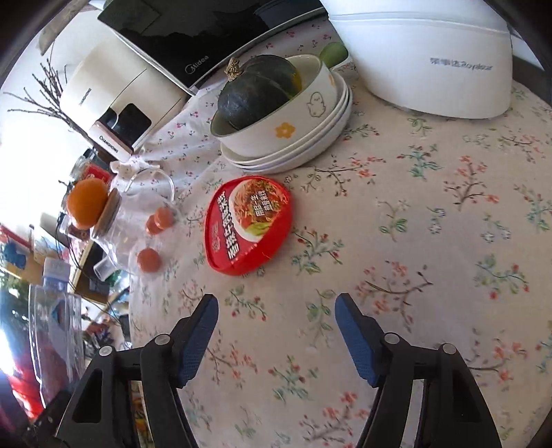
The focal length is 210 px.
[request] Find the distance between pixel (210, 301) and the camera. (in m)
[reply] The estimated depth of pixel (210, 301) from the camera is 0.105 m.
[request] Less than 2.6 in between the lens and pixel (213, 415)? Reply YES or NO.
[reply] NO.
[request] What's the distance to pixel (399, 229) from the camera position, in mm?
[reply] The range from the camera to pixel (399, 229) is 138 mm.
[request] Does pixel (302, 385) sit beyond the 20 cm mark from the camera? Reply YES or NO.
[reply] NO.
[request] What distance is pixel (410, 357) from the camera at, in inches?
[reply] Seen from the camera, pixel (410, 357) lies at a depth of 2.4 in.
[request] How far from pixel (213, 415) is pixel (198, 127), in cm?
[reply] The estimated distance from pixel (213, 415) to pixel (198, 127) is 42.2 cm.
